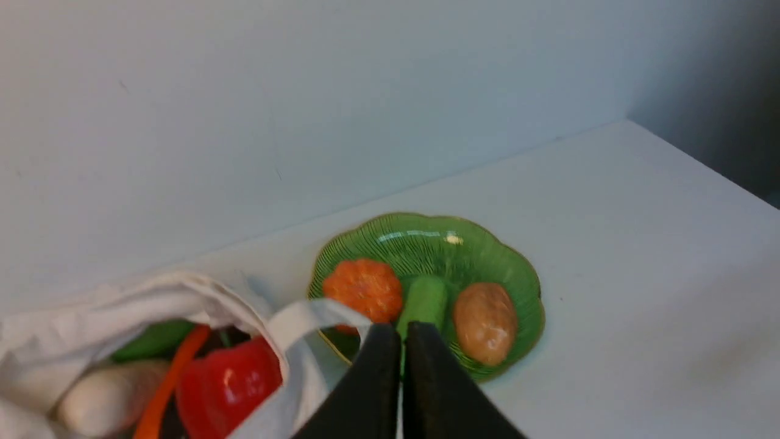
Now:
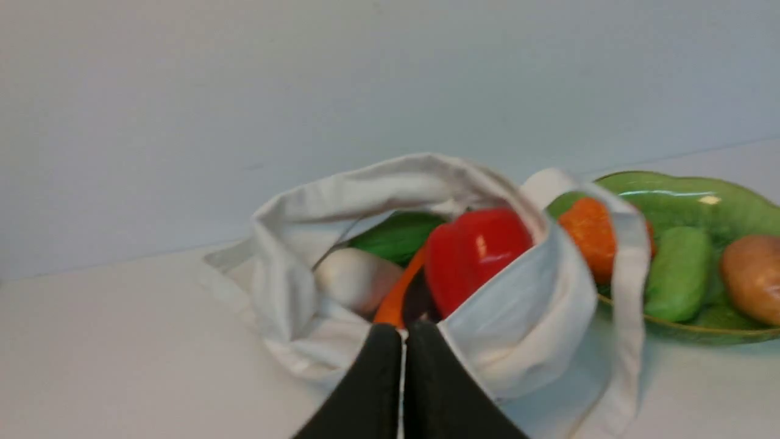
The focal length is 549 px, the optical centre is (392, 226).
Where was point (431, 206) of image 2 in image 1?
[188, 316]
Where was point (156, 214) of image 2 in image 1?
out of view
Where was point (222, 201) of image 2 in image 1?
out of view
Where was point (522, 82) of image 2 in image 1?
[285, 134]
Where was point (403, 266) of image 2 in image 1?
[168, 359]
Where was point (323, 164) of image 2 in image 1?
[71, 236]
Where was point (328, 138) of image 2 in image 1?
[74, 211]
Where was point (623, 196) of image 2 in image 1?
[385, 232]
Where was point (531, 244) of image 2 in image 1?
[276, 385]
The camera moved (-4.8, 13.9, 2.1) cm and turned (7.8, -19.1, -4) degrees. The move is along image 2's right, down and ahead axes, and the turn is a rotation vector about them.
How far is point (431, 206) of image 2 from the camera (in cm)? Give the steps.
Match in image 1: (188, 316)
Lens distortion: small
Without the rotation = (188, 316) rotated by (-7.8, 19.1, 4) degrees = (369, 379)
Disparity in y = 379 − 206 = 173 px
Pixels from centre = 379 − 226 = 153 px
Depth = (focal length × move down − pixels from centre × move ahead) / disparity = (549 × 13.9 − 153 × 2.1) / 173 = (7631.1 − 321.3) / 173 = 7309.8 / 173 = 42.3 cm
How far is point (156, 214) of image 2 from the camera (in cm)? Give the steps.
Match in image 1: out of view, so can't triangulate
Depth by eye ≈ 56.7 cm
